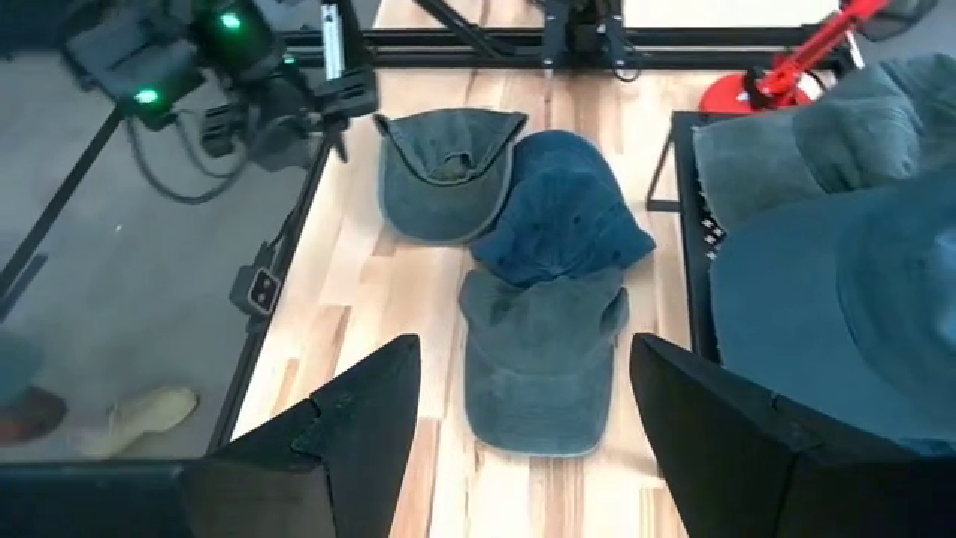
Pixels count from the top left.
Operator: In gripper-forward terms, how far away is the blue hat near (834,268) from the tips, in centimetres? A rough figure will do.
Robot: 16 centimetres forward.
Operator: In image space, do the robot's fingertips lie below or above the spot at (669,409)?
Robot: The robot's fingertips appear above the spot at (669,409) in the photo.
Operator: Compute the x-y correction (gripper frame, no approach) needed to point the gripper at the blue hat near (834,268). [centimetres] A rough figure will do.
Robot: It's 19 centimetres to the right and 4 centimetres down in the gripper's frame.
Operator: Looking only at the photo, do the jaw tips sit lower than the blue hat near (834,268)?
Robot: Yes.
